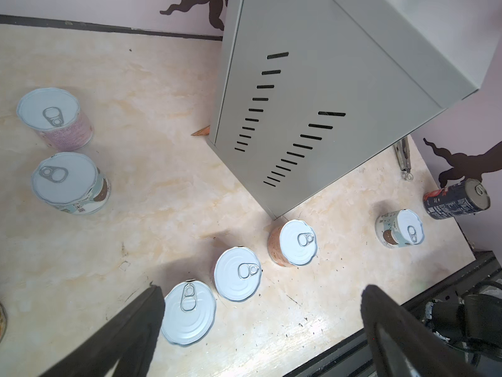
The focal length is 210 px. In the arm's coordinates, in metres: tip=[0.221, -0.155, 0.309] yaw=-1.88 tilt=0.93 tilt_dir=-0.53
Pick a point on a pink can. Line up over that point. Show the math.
Pink can: at (48, 109)
Spot straight below the gripper: (212, 289)
Offset right in the picture ≈ -0.267 m
Offset up in the picture ≈ 0.235 m
Picture right, in the arm's axes = (cos(yaw), sin(yaw)) = (cos(-1.88), sin(-1.88)) = (-0.304, -0.953)
Picture up, in the arm's axes = (-sin(yaw), cos(yaw)) = (0.953, -0.304)
Move = offset right * picture right + offset up * picture up = -0.267 * (-0.304, -0.953) + 0.235 * (0.953, -0.304) = (0.305, 0.183) m
New position = tip + move = (0.221, -0.155) + (0.305, 0.183) = (0.526, 0.028) m
Length of the move = sqrt(0.305^2 + 0.183^2) = 0.356 m
Lined up to begin with (within 0.02 m)? 0.356 >= 0.02, so no
